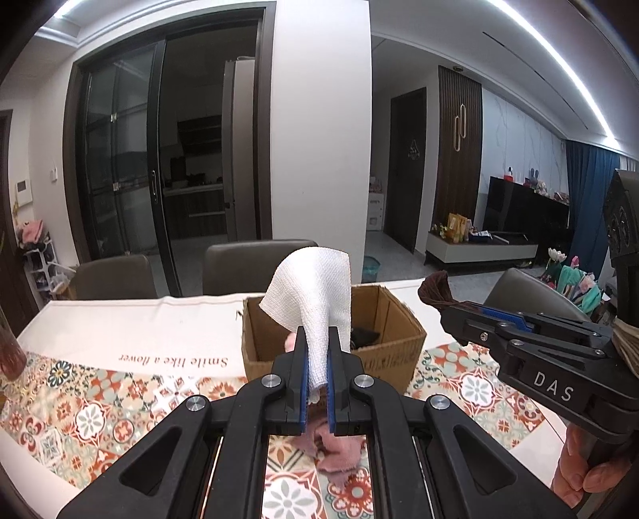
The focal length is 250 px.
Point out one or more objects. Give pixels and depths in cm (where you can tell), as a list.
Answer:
- patterned tile-print cloth (100,407)
- white woven cloth (312,288): 13.9 cm

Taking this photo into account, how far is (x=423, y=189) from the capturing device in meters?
2.58

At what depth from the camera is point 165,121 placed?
254.3 centimetres

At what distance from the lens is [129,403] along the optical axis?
1.000 feet

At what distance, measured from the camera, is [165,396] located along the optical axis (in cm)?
34.2

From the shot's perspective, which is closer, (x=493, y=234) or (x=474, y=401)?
(x=474, y=401)

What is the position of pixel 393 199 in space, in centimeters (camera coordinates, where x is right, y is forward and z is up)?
(111.3, 334.7, 105.1)

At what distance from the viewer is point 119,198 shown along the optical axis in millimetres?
1234

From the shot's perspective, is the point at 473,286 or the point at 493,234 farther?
the point at 493,234

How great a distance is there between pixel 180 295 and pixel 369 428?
1883 millimetres

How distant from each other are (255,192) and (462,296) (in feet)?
6.46

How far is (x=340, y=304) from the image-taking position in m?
0.15

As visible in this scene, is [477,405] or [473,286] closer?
[477,405]

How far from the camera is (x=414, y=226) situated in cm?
287.9

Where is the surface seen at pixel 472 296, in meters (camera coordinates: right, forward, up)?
(1.491, 2.008, -0.233)

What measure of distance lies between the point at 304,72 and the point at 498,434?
1671mm

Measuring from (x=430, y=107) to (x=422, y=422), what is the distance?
3.03m

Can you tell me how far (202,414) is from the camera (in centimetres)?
5.8
